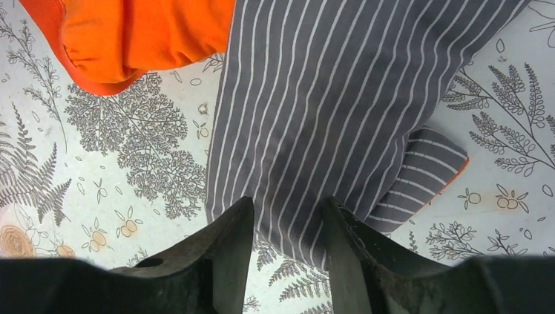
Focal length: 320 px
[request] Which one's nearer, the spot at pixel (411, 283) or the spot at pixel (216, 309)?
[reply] spot at pixel (411, 283)
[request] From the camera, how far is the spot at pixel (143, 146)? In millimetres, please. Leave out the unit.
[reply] 212
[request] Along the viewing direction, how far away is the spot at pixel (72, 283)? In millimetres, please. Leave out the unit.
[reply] 33
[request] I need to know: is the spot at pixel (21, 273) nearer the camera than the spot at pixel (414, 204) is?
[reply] Yes
